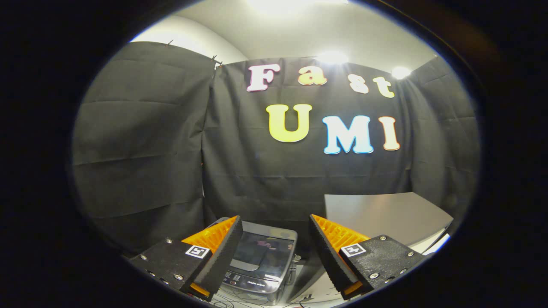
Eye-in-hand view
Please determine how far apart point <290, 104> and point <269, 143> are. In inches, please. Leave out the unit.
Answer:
14.8
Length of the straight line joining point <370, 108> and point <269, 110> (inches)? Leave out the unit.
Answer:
30.8
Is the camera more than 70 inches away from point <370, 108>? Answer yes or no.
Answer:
No
